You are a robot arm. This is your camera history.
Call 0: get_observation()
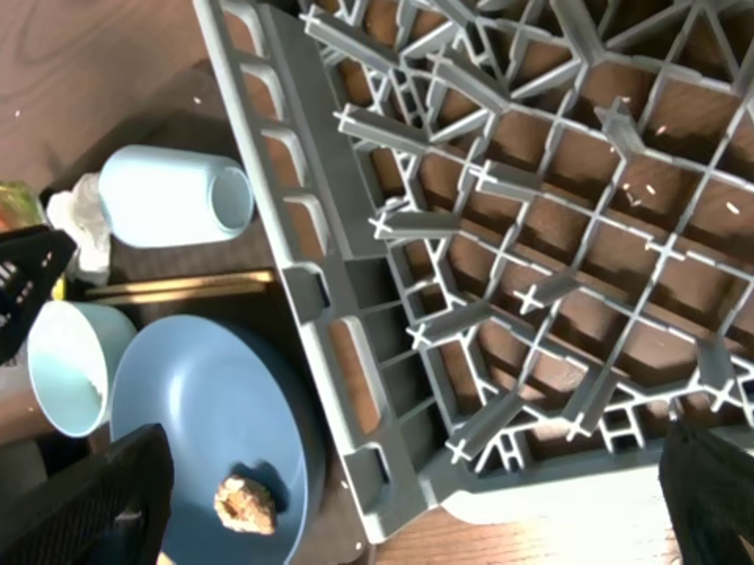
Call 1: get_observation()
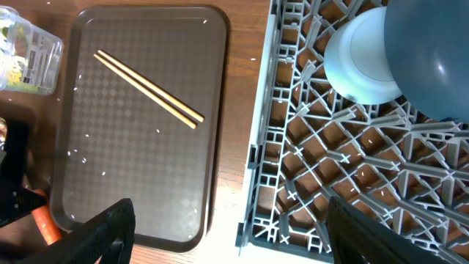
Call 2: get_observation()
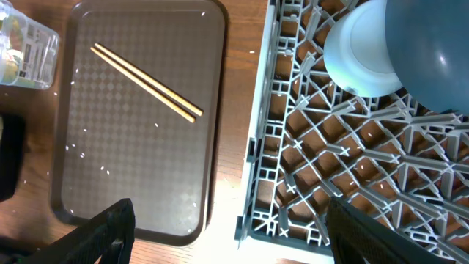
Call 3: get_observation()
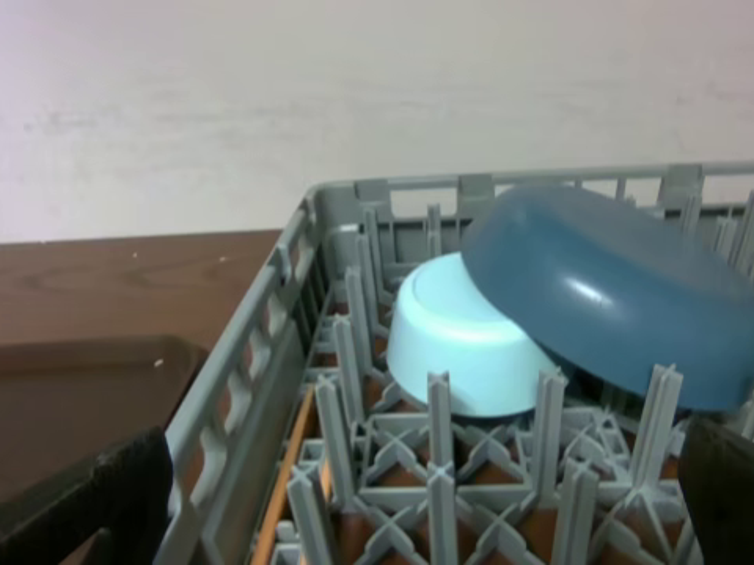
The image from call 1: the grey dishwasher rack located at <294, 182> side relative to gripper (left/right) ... Right.
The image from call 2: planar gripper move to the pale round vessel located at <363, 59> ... Right: 145 millimeters; up: 34 millimeters.
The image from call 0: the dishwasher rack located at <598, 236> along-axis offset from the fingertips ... 187 millimeters.
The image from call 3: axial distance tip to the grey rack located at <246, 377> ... 147 millimeters.
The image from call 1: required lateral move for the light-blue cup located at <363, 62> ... Right.
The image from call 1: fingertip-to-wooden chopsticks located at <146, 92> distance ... 370 millimeters.
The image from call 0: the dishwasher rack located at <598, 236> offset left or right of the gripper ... Right: 94 millimeters.
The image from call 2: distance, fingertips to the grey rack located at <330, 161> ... 300 millimeters.
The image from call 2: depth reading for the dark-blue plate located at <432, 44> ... 229 millimeters.
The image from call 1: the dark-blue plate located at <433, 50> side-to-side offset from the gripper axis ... Right: 196 millimeters.
